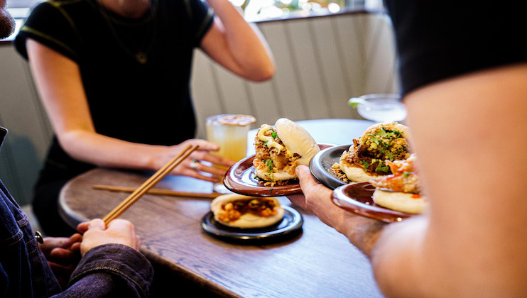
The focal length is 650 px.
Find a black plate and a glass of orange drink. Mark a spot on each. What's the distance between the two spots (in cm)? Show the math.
Black plate: at (256, 233), depth ≈ 88.6 cm
Glass of orange drink: at (229, 138), depth ≈ 114.3 cm
Offset in the image plane ≈ 14.5 cm
Depth offset = 114.3 - 88.6 = 25.7 cm
Distance = √(offset in the image plane² + depth offset²) = √(14.5² + 25.7²) = 29.5 cm
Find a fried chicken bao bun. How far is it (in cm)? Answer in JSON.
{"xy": [246, 211], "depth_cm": 93.5}
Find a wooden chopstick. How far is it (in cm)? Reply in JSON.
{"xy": [158, 191], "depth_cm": 106.6}
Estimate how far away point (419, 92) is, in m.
0.53
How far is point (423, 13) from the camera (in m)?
0.52
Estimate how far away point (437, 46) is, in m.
0.52
